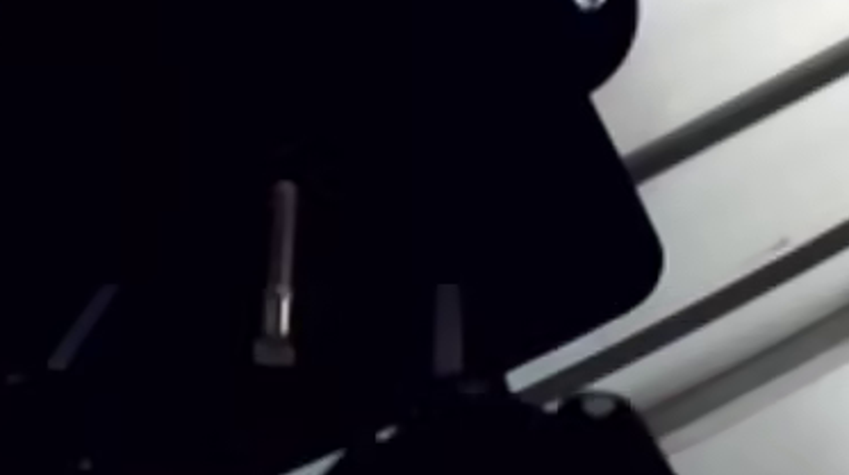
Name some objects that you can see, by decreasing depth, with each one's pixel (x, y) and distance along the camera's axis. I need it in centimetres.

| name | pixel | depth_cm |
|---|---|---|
| metal bolt | [274, 346] | 21.3 |
| metal bolt | [447, 332] | 15.4 |

